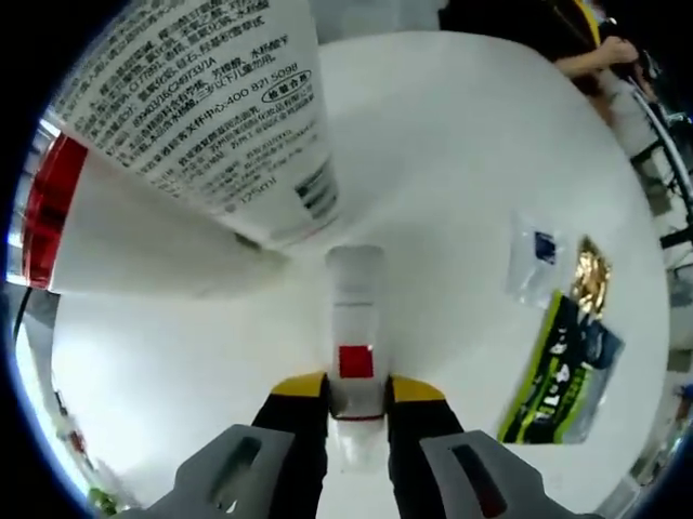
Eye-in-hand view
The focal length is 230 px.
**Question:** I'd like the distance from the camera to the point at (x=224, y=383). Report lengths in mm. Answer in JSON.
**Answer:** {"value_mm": 122}

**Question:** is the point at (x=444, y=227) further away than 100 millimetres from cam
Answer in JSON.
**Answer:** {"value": true}

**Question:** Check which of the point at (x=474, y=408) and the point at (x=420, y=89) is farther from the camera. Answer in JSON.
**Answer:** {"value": "point at (x=420, y=89)"}

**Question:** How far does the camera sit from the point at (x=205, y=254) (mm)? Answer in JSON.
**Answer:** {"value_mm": 134}

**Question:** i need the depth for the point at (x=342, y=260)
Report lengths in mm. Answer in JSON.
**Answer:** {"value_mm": 105}

